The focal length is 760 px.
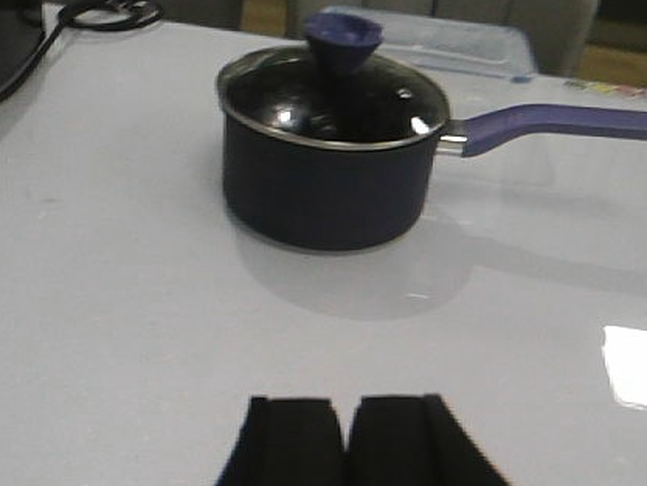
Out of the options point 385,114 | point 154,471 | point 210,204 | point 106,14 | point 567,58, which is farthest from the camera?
point 567,58

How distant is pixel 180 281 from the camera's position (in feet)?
1.678

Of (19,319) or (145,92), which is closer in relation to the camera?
(19,319)

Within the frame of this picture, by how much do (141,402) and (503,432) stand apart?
20.2 centimetres

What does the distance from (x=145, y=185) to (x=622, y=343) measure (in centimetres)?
37.2

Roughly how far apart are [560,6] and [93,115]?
882 mm

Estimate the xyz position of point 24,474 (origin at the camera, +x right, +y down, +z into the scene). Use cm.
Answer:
(-14.6, 11.3, 37.7)

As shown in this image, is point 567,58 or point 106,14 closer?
point 106,14

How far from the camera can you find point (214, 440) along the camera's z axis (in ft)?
1.327

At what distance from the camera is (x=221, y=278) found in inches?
20.43

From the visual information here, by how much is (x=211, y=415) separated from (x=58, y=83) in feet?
1.490

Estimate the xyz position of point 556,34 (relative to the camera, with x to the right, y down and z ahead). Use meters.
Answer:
(0.391, -0.349, 1.287)

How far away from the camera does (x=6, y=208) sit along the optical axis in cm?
56.3

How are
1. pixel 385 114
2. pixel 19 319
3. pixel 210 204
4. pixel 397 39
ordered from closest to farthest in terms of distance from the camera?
pixel 19 319
pixel 385 114
pixel 210 204
pixel 397 39

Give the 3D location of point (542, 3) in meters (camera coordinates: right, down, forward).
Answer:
(0.371, -0.405, 1.303)

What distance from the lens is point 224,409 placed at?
1.389ft

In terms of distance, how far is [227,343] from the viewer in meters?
0.466

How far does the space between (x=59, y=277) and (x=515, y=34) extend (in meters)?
0.495

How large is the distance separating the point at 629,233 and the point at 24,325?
46.0cm

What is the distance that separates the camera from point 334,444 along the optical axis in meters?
0.102

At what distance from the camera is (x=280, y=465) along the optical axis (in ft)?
0.319

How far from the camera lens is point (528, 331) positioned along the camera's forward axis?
1.656 ft

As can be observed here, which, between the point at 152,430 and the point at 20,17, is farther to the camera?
the point at 20,17
